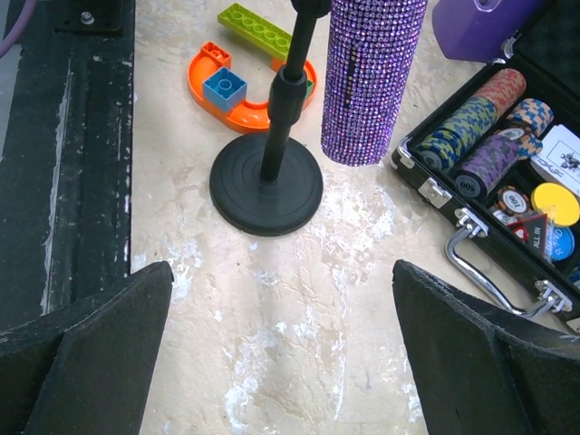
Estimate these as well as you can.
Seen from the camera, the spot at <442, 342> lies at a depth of 10.2 cm.
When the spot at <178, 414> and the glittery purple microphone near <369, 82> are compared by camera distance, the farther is the spot at <178, 414>.
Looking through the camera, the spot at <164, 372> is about 30.6 cm away.
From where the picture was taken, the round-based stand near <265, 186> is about 37.1 cm away.
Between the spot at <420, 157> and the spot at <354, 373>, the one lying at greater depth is the spot at <420, 157>.
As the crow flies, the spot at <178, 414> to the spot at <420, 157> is 31.1 cm.
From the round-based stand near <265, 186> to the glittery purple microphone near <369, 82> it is 21.0 cm.
